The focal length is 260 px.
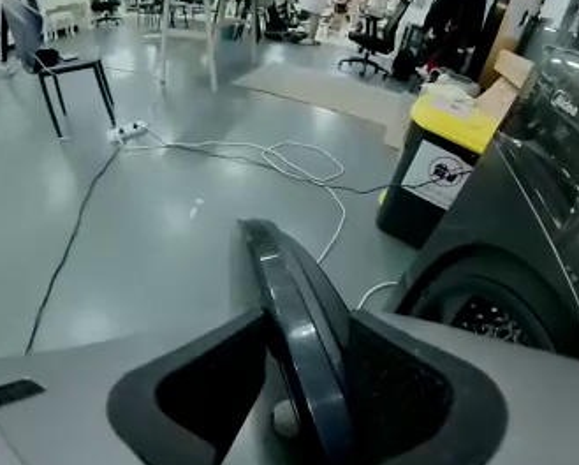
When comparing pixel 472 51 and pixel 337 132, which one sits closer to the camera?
pixel 337 132

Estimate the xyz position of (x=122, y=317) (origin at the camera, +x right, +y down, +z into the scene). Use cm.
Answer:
(-50.9, 27.6, 75.9)

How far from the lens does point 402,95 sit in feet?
7.787

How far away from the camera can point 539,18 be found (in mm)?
1103

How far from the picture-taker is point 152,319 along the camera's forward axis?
2.541ft

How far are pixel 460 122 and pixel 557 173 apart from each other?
2.405ft

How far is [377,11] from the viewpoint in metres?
2.808

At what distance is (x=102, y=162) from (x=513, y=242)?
1.551 metres

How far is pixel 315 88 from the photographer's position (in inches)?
86.02

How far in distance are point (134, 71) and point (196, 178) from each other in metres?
1.819

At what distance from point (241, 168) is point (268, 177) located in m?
0.145

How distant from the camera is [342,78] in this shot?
255.1 centimetres

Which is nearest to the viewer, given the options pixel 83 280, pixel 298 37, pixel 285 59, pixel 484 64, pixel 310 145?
pixel 83 280

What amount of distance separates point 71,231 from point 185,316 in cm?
60.2

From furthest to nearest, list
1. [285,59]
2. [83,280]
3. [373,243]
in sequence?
1. [285,59]
2. [373,243]
3. [83,280]

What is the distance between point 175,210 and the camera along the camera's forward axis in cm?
105.8

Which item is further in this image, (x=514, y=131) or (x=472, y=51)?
(x=472, y=51)

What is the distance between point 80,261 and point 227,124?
3.696ft

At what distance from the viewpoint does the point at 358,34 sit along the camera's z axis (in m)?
2.626

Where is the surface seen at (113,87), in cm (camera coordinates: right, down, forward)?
(-147.8, -111.9, 176.8)

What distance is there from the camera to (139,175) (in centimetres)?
116.1

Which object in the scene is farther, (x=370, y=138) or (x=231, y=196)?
(x=370, y=138)

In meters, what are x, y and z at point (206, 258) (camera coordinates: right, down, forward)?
(-0.292, 0.095, 0.944)
